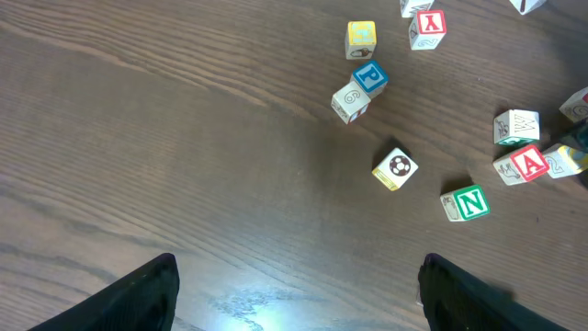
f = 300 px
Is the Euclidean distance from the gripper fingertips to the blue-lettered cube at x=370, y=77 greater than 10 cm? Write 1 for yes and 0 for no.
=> 1
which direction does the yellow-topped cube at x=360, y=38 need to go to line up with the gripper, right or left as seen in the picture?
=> left
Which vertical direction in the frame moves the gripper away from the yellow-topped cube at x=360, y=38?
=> down
